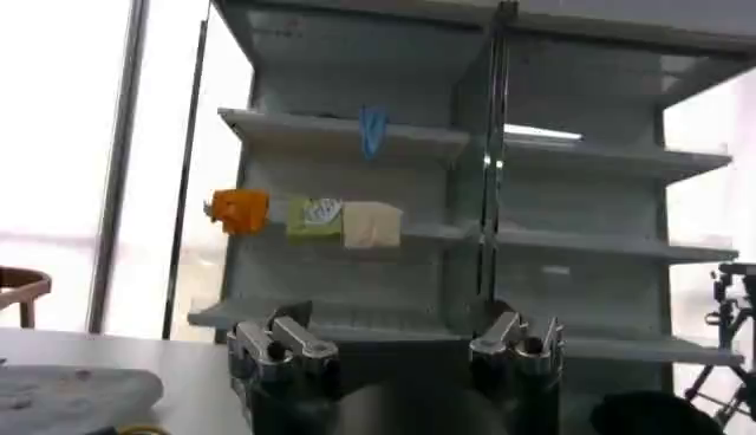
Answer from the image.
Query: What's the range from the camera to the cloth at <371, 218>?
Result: 132.0 cm
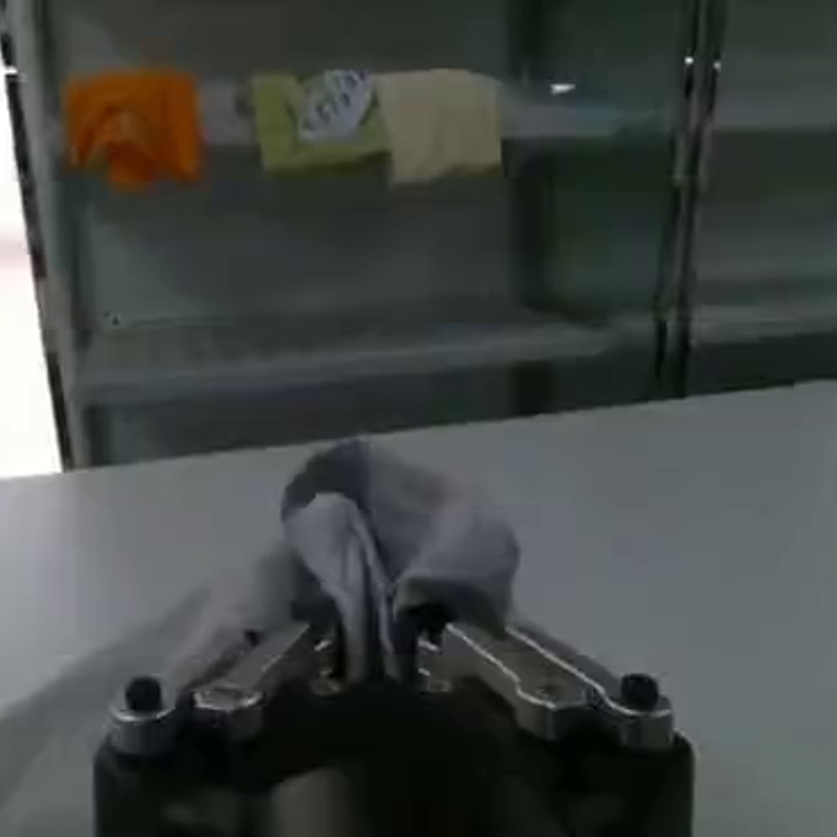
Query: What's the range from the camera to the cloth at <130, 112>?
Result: 101.4 cm
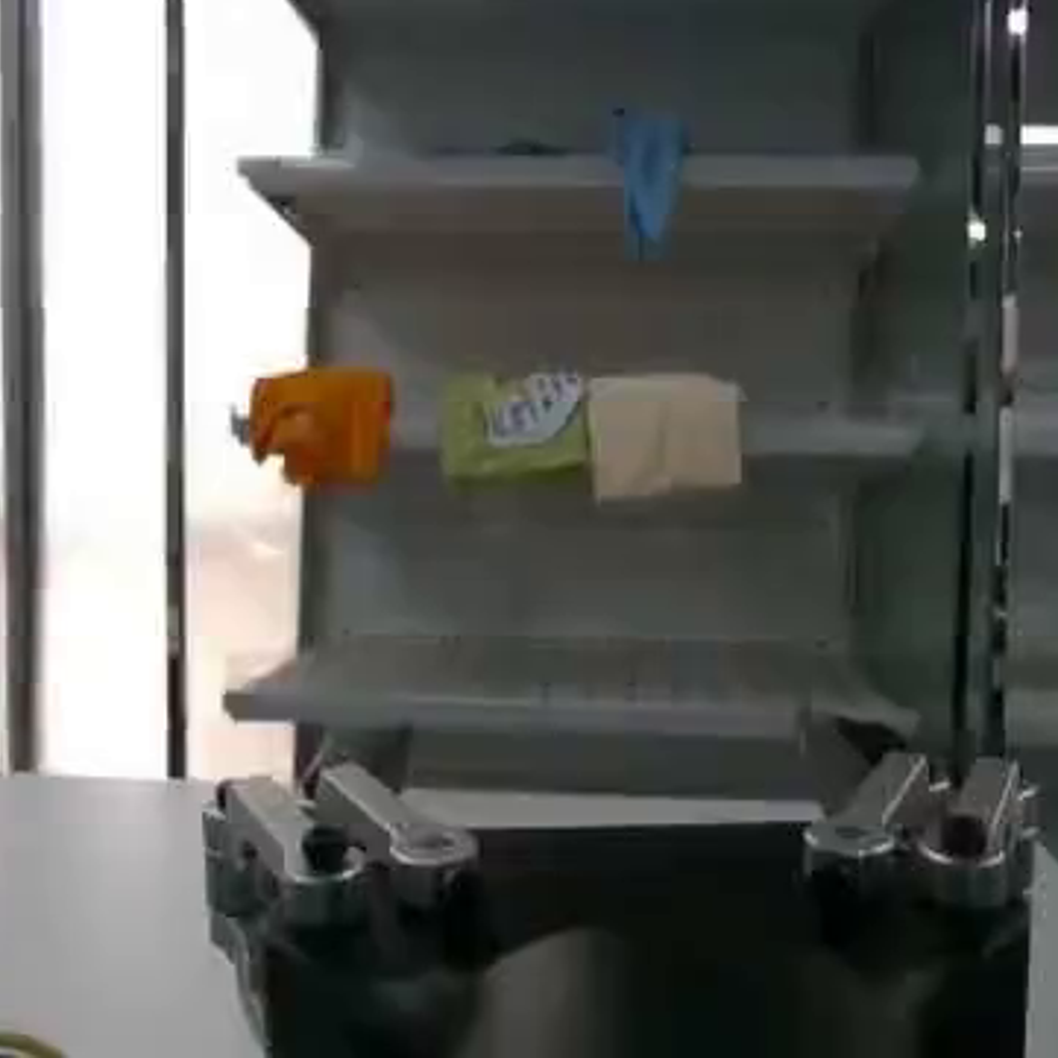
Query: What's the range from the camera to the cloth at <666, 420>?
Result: 123.3 cm
